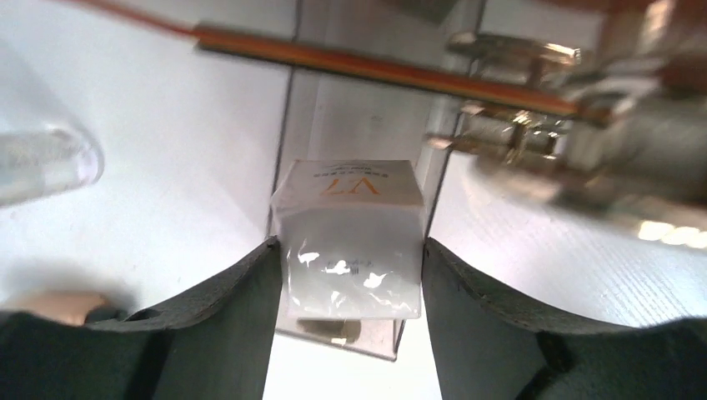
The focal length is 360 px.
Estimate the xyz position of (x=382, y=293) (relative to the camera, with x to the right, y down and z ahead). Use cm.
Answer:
(1.0, 3.5, 13.4)

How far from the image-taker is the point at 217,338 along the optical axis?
75 mm

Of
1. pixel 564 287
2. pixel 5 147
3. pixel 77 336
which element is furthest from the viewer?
pixel 564 287

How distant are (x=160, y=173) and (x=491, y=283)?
9.02 inches

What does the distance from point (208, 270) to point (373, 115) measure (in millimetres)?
161

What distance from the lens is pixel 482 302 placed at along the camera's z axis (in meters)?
0.082

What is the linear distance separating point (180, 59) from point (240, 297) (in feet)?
0.629

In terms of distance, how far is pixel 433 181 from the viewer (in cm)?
22.6

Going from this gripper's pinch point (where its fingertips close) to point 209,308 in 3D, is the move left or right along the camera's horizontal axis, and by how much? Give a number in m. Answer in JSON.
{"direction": "left", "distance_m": 0.030}

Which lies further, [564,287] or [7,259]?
[7,259]

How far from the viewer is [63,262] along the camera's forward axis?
271 millimetres

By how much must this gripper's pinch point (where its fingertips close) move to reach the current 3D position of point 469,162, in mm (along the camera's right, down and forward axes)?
(71, -40, 71)

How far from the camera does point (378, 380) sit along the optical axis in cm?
26.7

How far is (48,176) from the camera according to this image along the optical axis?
0.688 ft

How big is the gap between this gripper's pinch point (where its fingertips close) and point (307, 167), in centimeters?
3.8

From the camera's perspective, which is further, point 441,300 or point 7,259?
point 7,259

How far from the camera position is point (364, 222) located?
127mm

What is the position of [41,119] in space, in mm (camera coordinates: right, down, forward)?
(-216, -55, 244)

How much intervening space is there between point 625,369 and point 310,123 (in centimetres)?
20.4

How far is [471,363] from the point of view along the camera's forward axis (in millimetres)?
87

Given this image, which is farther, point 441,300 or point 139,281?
point 139,281

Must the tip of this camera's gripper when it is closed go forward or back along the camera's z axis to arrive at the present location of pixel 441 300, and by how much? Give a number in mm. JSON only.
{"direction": "back", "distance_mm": 35}

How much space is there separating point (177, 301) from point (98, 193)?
0.225 m

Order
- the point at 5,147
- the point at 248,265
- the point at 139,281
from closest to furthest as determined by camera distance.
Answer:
the point at 248,265
the point at 5,147
the point at 139,281

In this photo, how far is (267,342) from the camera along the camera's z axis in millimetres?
120

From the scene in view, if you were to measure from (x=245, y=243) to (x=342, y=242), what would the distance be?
14.2 cm

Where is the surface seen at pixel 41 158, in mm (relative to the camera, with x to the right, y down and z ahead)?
(-181, -24, 203)
